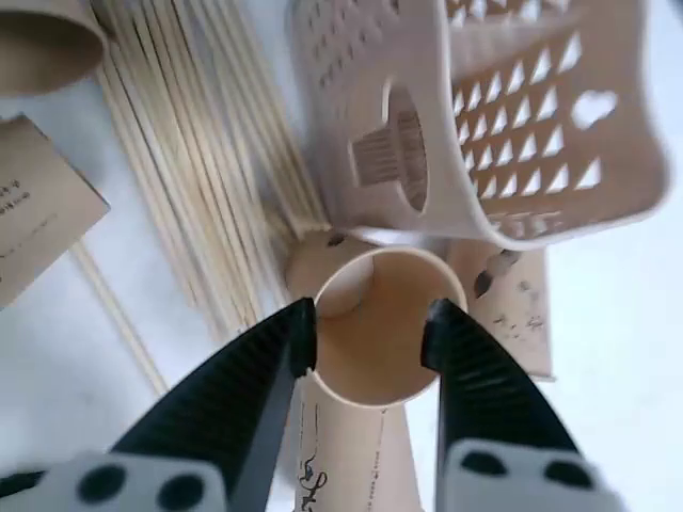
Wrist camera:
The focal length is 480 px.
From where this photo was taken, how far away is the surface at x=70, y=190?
Roughly 7.6 inches from the viewpoint.
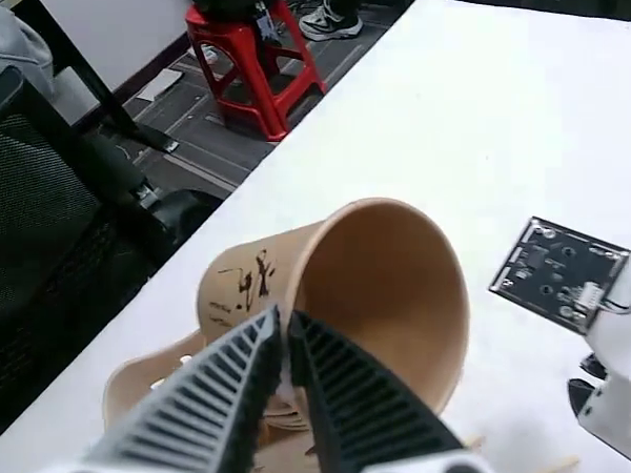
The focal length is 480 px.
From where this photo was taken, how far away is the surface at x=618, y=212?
Roughly 14.8 inches from the viewpoint.
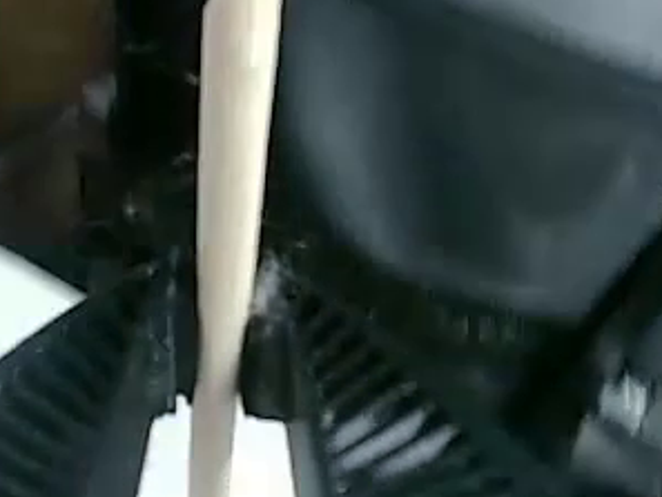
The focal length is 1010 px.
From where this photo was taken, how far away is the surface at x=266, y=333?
Roughly 4.9 inches from the viewpoint.
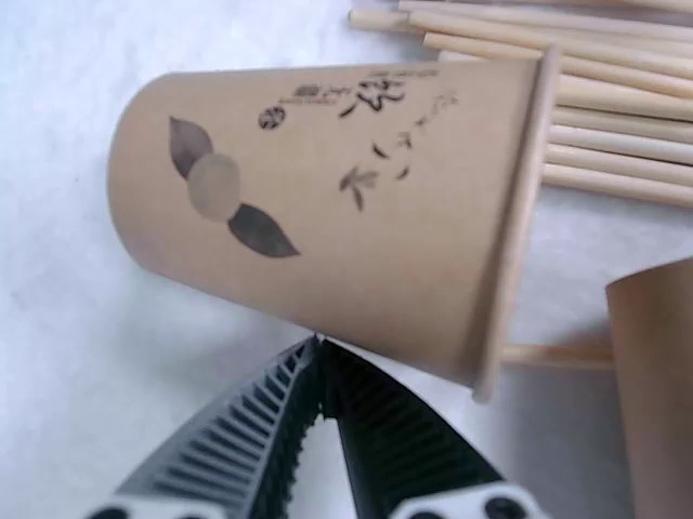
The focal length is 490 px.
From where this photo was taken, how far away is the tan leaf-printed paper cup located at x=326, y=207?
Roughly 3.5 inches from the viewpoint.
